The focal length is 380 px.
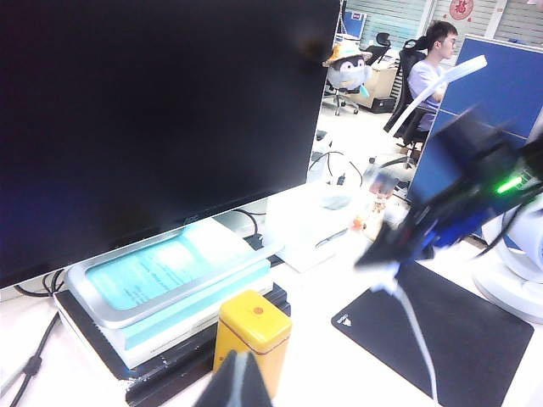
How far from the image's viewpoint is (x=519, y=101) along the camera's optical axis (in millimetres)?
2245

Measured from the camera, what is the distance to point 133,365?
0.480m

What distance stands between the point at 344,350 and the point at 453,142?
0.381m

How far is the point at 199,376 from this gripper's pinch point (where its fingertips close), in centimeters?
49.4

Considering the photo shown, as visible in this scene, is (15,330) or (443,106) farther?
(443,106)

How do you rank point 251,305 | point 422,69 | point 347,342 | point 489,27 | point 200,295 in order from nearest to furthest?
point 251,305
point 200,295
point 347,342
point 422,69
point 489,27

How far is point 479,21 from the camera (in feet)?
15.150

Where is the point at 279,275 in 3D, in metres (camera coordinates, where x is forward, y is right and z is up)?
(0.761, 0.002, -0.141)

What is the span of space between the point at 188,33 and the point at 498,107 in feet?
7.902

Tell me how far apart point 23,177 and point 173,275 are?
0.859ft

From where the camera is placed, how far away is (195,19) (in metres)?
0.424

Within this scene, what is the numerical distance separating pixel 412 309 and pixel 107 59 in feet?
2.125

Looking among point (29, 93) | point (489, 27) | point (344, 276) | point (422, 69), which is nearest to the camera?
point (29, 93)

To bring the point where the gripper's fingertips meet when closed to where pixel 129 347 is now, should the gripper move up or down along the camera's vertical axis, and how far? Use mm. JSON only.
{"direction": "down", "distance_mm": 137}

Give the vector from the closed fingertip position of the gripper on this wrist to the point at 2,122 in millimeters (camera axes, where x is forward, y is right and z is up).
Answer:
(233, -225, 108)

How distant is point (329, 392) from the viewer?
0.552 metres

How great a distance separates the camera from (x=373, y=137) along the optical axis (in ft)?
13.992

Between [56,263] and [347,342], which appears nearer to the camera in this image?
[56,263]

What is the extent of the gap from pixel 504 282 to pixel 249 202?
544 millimetres

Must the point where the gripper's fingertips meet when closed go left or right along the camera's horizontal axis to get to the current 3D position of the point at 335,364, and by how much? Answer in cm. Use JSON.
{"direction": "right", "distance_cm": 9.7}

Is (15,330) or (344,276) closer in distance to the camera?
(15,330)

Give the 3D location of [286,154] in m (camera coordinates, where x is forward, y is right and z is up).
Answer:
(0.653, 0.013, 0.085)

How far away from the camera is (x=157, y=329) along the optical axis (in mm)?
499

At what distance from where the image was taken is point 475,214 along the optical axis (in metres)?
0.408

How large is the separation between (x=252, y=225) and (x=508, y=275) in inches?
21.48

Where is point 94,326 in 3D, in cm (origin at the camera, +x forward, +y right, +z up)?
(52.9, -25.2, -16.6)

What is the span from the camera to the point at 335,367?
1.941ft
